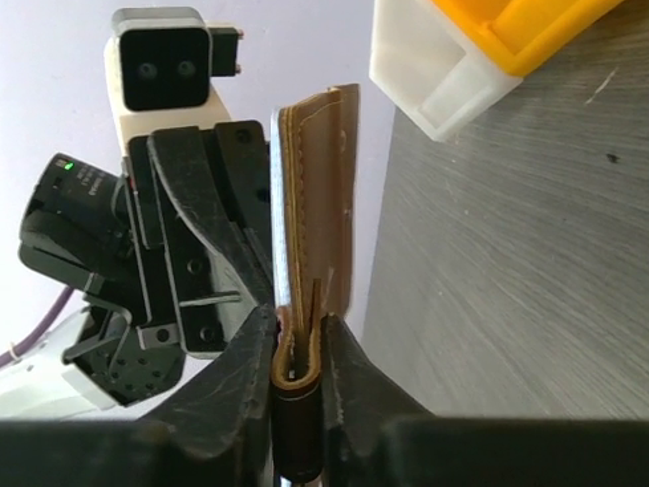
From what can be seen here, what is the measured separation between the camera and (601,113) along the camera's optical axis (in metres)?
0.250

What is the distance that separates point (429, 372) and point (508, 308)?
0.149 meters

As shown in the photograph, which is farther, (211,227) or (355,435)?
(211,227)

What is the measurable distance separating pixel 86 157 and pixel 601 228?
0.648 m

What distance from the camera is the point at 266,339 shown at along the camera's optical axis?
0.117 metres

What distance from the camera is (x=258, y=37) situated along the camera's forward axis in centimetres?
70.1

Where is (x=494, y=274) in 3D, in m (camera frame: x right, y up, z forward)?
(0.102, -0.019, 0.347)

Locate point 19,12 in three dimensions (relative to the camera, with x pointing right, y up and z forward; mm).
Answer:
(-363, 274, 674)

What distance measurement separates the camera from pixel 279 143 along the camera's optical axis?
0.117 meters

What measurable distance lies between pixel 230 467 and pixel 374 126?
0.694 meters

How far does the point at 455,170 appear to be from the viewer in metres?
0.431

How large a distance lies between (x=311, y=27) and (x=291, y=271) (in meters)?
0.638

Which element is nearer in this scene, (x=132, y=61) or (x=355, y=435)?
(x=355, y=435)

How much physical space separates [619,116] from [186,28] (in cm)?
18.8

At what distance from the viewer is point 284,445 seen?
0.350 feet

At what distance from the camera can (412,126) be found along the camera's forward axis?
0.579 m

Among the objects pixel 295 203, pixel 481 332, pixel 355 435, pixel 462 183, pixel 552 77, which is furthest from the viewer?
pixel 462 183

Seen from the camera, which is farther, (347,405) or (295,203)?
(295,203)

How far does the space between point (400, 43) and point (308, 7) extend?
35.6cm

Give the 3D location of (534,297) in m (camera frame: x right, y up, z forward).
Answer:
(0.107, -0.028, 0.294)

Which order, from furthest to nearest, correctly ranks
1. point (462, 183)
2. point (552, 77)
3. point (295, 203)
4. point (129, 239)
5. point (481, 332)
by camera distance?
1. point (462, 183)
2. point (481, 332)
3. point (129, 239)
4. point (552, 77)
5. point (295, 203)

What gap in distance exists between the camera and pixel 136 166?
249 mm

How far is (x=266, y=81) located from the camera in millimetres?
716
